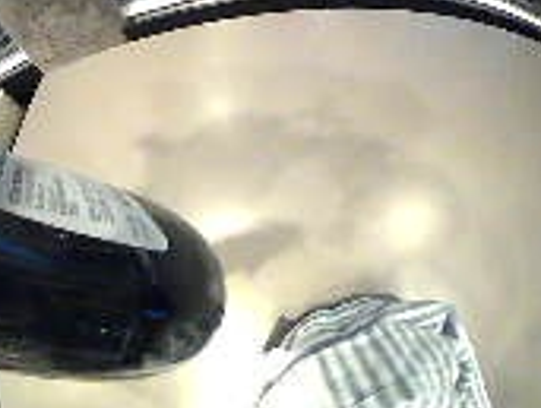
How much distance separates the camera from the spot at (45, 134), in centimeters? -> 26.1 centimeters.
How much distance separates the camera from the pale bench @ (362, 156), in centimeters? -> 25.0 centimeters.
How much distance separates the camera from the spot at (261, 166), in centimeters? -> 24.7 centimeters.
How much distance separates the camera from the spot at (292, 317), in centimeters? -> 20.5 centimeters.
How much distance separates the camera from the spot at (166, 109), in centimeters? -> 26.8 centimeters.
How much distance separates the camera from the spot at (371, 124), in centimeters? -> 26.1 centimeters.
